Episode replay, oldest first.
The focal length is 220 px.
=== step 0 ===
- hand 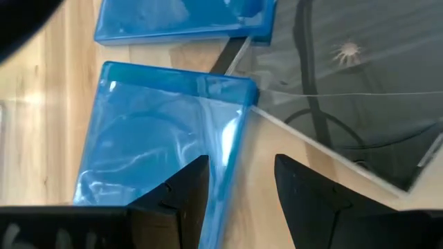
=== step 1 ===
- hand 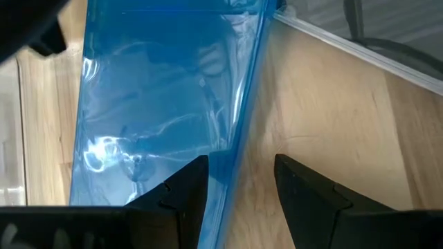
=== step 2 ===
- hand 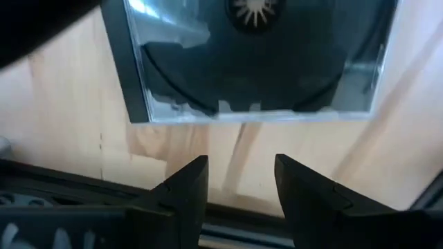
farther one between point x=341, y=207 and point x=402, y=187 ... point x=402, y=187
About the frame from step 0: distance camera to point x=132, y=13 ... 0.204 metres
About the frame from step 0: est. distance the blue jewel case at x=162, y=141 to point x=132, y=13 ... 0.129 metres
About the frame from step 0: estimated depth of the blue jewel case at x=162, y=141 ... 0.159 metres
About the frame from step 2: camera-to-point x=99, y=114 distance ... 0.153 metres
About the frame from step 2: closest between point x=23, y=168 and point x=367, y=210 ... point x=367, y=210
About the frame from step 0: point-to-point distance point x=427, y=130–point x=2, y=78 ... 0.438 metres
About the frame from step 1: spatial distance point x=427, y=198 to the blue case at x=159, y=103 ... 0.137 metres
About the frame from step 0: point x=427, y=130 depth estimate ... 0.123 metres
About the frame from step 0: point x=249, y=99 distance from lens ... 0.146 metres
